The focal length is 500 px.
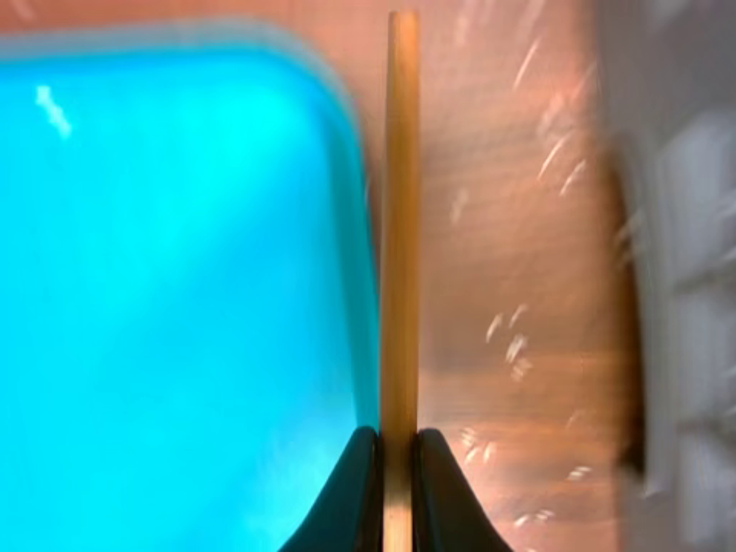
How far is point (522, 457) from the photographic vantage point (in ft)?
0.783

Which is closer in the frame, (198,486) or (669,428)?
(669,428)

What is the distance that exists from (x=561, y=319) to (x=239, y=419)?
15.7 cm

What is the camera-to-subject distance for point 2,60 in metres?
0.209

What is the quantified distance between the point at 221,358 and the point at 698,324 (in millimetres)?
214

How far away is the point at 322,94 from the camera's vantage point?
202mm

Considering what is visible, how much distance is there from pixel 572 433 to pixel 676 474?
0.169 ft

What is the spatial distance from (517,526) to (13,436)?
25.1cm

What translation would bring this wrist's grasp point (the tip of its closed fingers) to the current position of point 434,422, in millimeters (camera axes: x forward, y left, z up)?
(142, -27, -35)

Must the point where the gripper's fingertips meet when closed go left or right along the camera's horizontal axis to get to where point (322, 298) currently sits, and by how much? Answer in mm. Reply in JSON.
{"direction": "left", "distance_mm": 25}

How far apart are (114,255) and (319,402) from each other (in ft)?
0.369

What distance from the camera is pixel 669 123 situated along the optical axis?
0.193m

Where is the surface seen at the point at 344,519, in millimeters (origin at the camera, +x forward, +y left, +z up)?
(61, 3, -30)

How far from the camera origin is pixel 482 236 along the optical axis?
21.6 centimetres

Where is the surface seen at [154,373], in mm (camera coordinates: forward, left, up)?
(236, 99, -45)

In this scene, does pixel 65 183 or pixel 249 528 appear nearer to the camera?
pixel 65 183

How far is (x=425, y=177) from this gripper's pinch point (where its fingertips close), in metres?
0.140

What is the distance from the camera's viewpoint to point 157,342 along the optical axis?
23.2 cm

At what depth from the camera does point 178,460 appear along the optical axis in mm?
246

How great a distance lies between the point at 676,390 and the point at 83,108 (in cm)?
28.4

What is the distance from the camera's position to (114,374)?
9.34 inches

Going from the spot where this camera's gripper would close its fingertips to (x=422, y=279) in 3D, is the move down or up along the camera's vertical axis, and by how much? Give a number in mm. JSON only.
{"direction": "up", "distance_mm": 33}

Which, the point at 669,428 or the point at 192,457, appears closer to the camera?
the point at 669,428

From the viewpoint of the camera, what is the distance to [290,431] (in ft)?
0.783

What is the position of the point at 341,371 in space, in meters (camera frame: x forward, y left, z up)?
(0.230, 0.012, -0.044)
